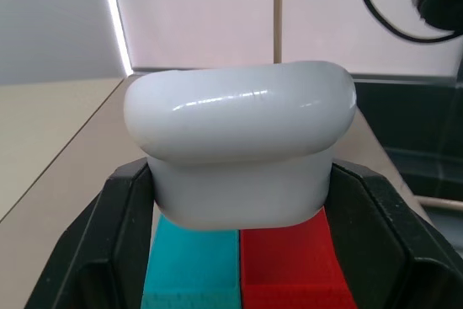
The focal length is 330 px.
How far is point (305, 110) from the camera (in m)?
0.071
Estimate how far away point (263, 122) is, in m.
0.071
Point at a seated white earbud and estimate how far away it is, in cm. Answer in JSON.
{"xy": [237, 141], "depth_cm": 7.3}
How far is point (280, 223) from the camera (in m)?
0.093
